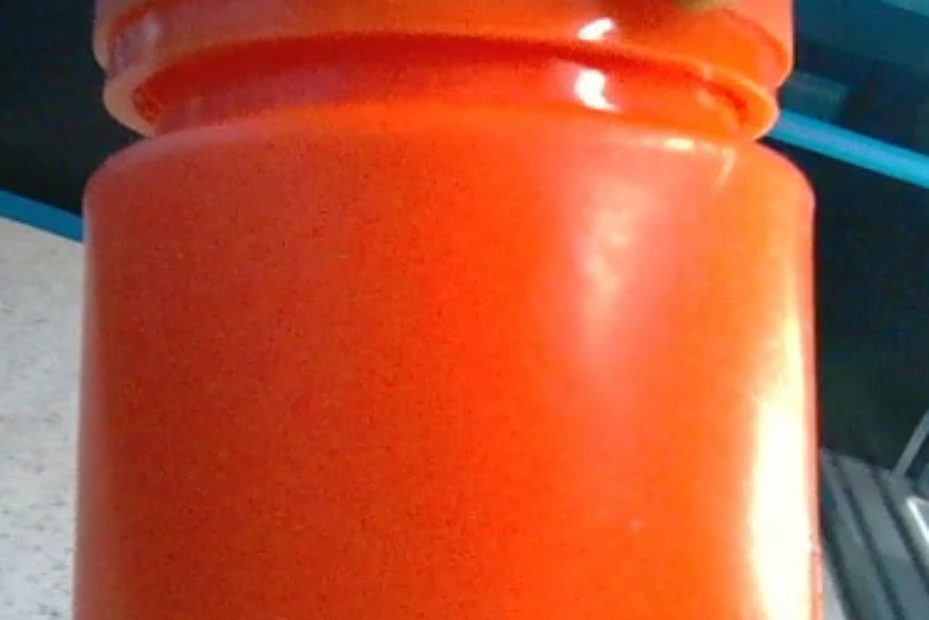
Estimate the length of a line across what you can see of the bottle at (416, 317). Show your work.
True span ≈ 4.7 cm
Edges: (85, 317), (813, 317)
Span in the image = 813 - 85 = 728 px
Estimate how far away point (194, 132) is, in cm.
5.5
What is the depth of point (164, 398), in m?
0.06
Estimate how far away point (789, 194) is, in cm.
6.2
